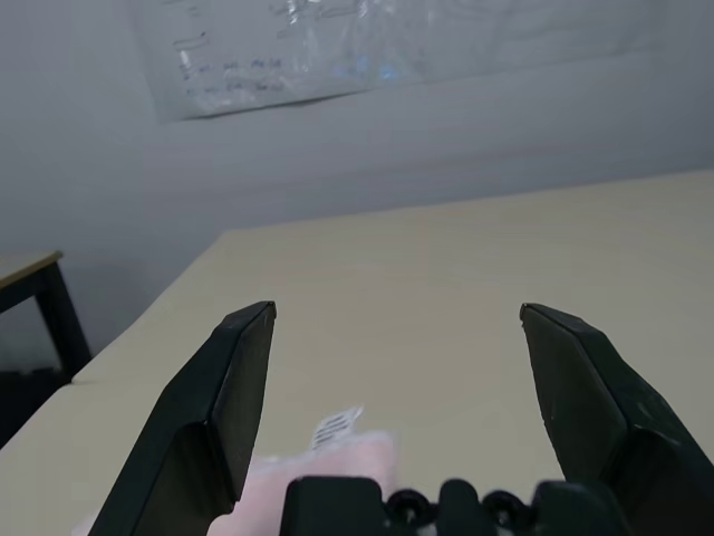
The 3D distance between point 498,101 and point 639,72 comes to 0.357 meters.
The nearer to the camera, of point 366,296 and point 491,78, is point 366,296.
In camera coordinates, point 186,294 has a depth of 0.641 meters.
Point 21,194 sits 1.345 meters from the camera.
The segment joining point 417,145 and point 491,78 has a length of 0.250 meters.
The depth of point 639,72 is 1.115 meters.
